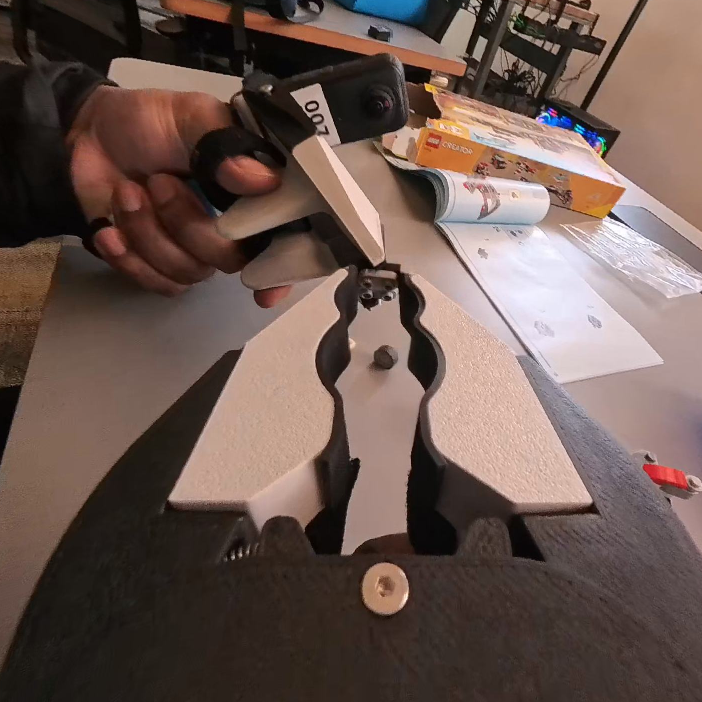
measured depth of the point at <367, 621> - 2 inches
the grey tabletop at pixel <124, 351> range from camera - 9 inches
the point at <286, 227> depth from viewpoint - 8 inches
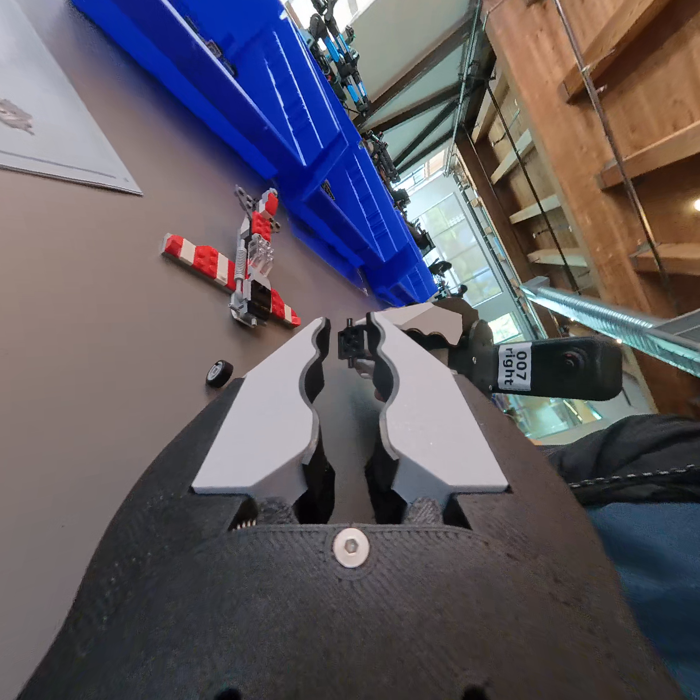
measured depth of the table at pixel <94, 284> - 5 inches
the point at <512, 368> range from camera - 10 inches
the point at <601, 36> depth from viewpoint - 111 inches
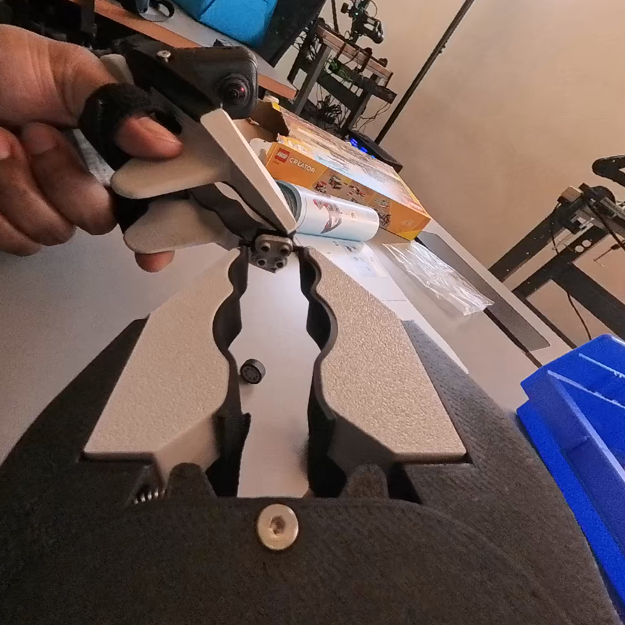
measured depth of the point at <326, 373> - 3 inches
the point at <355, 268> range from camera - 15 inches
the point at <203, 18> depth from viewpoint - 42 inches
